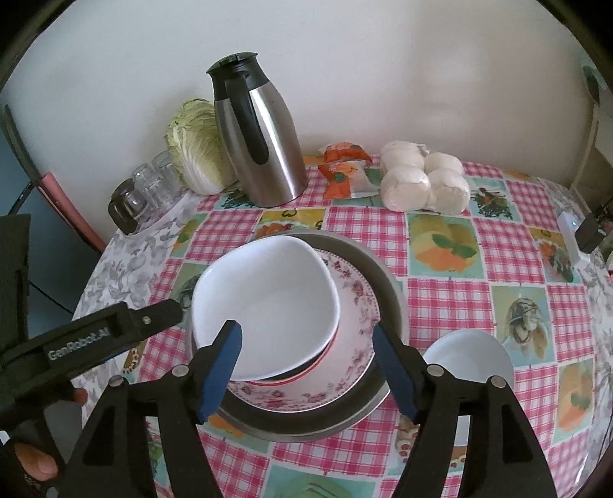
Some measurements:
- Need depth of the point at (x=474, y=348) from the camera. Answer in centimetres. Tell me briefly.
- Somewhere near 18.0 cm.
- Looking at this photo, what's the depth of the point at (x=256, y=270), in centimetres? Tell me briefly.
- Close to 20.2 cm.
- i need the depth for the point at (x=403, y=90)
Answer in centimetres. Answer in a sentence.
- It's 34.4 cm away.
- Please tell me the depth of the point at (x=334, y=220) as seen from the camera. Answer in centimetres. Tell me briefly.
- 36.3 cm, roughly.
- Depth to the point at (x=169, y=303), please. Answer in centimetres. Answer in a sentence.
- It's 14.5 cm away.
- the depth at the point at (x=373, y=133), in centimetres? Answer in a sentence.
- I'd estimate 44.3 cm.
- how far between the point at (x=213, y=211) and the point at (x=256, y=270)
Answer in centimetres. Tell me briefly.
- Just about 31.4 cm.
